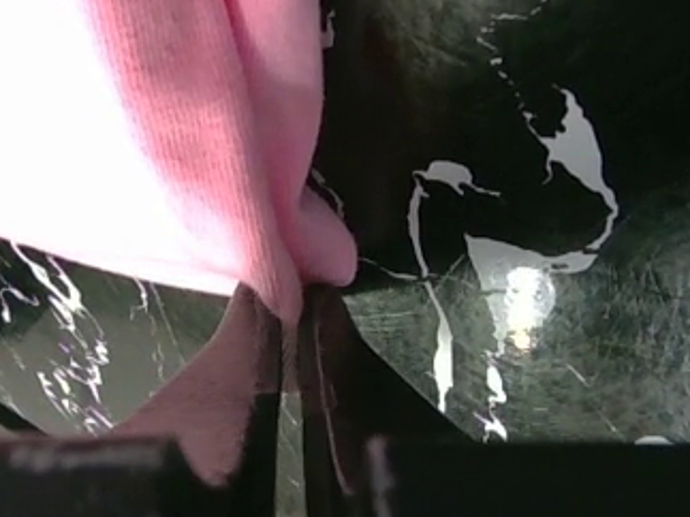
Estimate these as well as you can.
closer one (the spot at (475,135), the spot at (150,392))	The spot at (475,135).
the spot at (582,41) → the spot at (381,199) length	4.6 centimetres.
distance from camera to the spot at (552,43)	9.0 centimetres.
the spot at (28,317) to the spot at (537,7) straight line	24.0 centimetres.
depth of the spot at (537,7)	8.7 centimetres.
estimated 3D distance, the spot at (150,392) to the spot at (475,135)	18.2 centimetres.
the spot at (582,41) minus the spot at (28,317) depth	-19.7 centimetres.
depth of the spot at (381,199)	12.6 centimetres.
